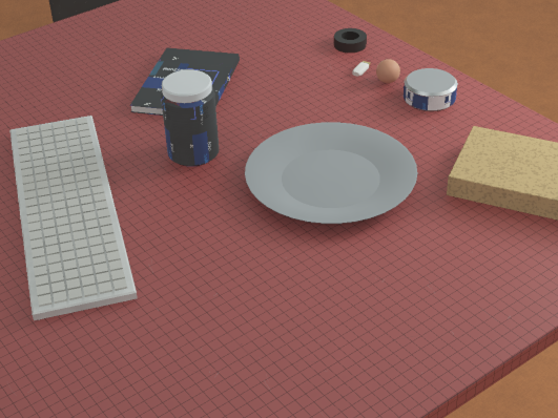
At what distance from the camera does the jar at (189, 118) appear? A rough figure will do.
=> Roughly 1.4 meters
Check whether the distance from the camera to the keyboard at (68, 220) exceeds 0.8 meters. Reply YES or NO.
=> YES
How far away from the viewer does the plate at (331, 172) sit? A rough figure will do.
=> Roughly 1.4 meters
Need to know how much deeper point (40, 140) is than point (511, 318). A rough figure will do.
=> Roughly 0.3 meters
